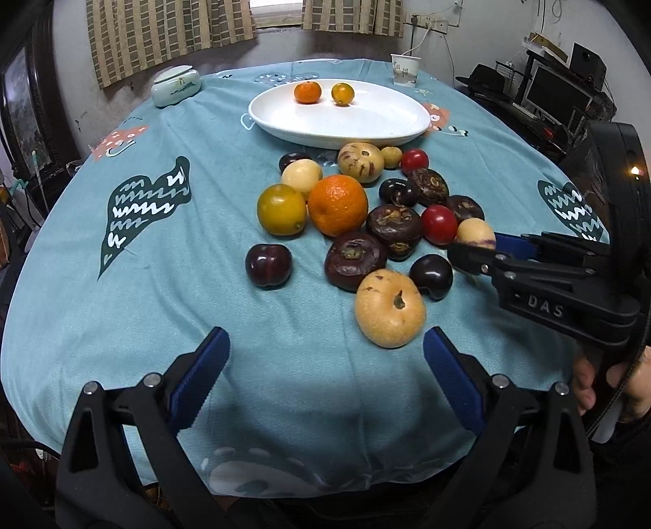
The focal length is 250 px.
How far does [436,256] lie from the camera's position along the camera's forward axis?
16.1cm

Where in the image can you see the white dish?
[285, 122]

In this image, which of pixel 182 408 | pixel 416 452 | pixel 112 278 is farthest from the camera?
pixel 112 278

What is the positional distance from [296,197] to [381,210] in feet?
0.211

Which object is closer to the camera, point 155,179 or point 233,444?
point 233,444

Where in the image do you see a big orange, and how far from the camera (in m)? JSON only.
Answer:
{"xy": [338, 204], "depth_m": 0.169}

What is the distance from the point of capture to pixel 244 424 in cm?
10.8

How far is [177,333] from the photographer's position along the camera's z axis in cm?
14.2

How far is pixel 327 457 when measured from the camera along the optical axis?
98 mm

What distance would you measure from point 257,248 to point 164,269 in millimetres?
87

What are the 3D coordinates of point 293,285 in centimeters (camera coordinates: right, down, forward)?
(-2.1, 1.9, 16.9)

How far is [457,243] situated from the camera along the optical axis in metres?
0.162

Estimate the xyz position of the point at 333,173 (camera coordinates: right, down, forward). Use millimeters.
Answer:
(8, -87, 247)

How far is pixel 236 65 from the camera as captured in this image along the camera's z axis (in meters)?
0.888

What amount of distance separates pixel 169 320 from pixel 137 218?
0.450 ft

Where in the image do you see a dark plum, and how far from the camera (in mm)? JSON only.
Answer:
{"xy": [269, 265], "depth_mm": 158}

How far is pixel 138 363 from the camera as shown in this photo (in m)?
0.125

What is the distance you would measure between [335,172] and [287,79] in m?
0.433

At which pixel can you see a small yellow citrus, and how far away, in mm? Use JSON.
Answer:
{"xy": [343, 94], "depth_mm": 331}

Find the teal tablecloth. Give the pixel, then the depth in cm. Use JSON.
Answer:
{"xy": [122, 309], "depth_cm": 14.9}

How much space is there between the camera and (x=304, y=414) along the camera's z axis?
115mm

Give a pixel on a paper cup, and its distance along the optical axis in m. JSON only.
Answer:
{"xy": [405, 69], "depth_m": 0.428}

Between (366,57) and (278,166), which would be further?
(366,57)
